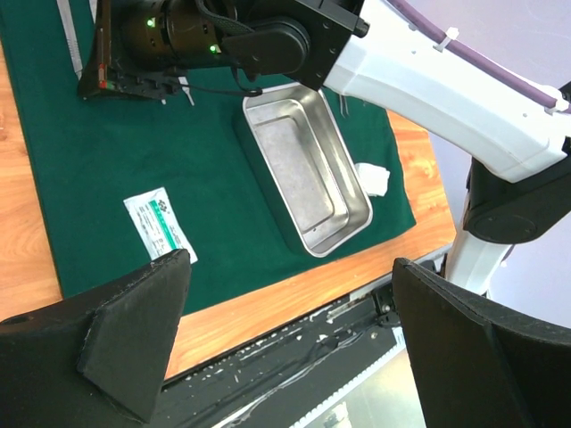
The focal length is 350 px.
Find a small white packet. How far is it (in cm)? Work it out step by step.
Pixel: (152, 213)
Edges: (142, 239), (177, 222)
Apparent size = √((177 - 142)² + (239 - 222)²) = 39 px
Real size ≈ 4.3 cm
Distance from the camera = focal length · real size / apparent size = 350 · 4.3 / 39 = 38.6 cm
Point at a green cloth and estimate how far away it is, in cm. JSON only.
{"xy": [100, 153], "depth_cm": 36.5}
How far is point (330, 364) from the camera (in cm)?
50.1
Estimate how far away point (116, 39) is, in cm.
28.5
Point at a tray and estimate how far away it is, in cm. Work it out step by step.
Pixel: (292, 143)
Edges: (269, 89), (338, 246)
Apparent size = √((338 - 269)² + (246 - 89)²) = 171 px
Real size ≈ 23.9 cm
Distance from the camera = focal length · real size / apparent size = 350 · 23.9 / 171 = 48.9 cm
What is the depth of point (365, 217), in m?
0.551
